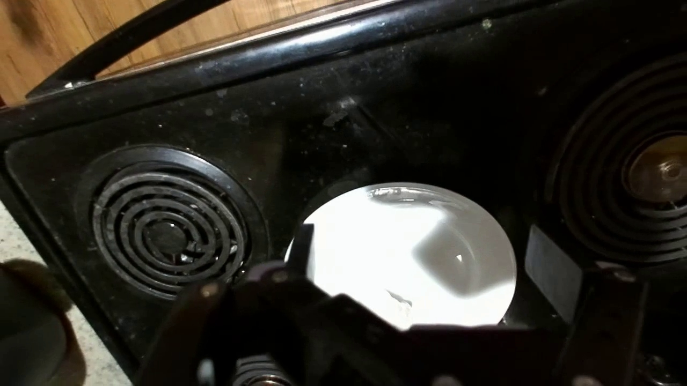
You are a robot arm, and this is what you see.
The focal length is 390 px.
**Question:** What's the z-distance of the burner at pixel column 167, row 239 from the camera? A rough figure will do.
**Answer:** ~0.38 m

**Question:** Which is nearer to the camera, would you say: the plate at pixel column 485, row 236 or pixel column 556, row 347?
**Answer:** Pixel column 556, row 347

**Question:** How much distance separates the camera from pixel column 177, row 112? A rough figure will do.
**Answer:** ~0.33 m

